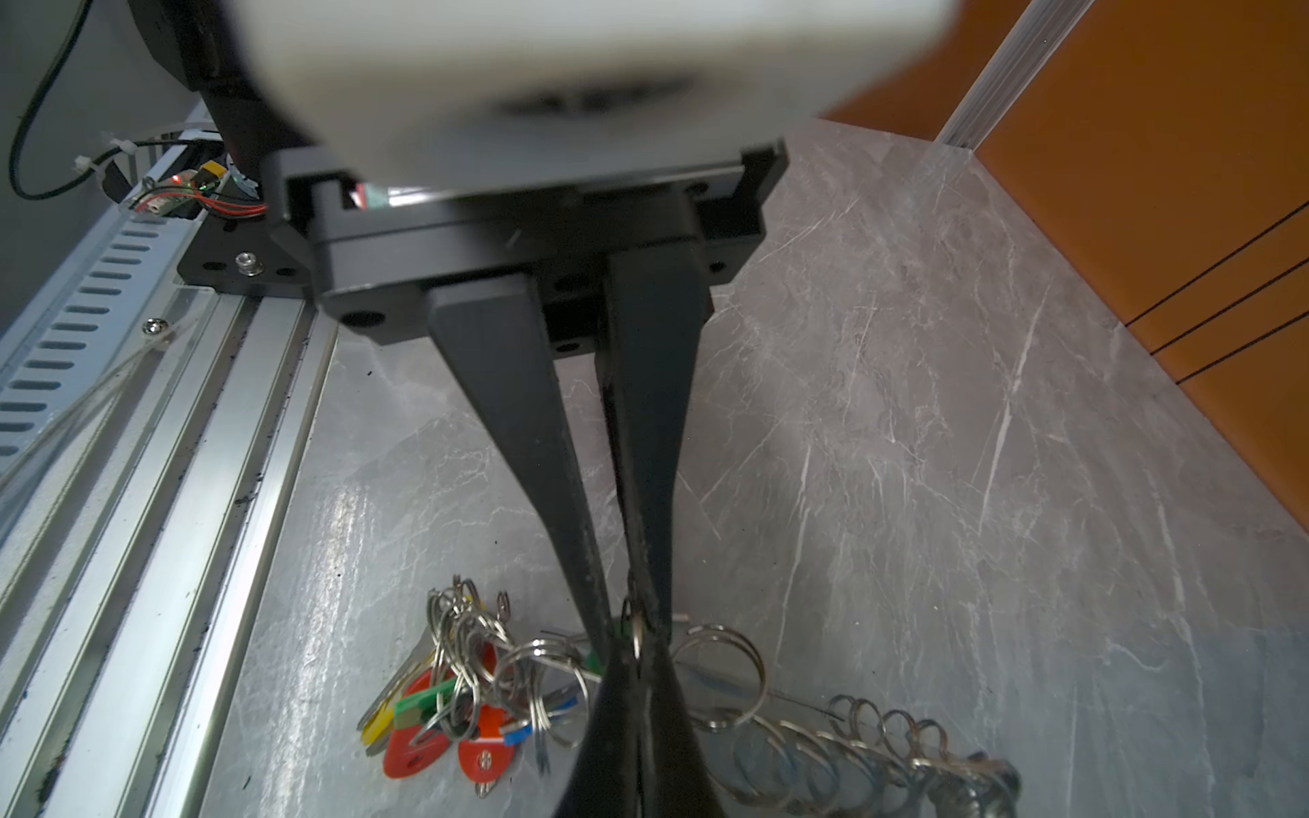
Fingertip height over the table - 123 mm
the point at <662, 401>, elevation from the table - 153 mm
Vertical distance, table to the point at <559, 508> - 139 mm
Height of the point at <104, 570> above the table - 0 mm
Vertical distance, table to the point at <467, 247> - 168 mm
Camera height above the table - 227 mm
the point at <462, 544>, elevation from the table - 0 mm
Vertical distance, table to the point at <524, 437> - 148 mm
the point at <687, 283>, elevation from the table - 169 mm
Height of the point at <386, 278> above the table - 164 mm
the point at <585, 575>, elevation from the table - 130 mm
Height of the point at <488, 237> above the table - 169 mm
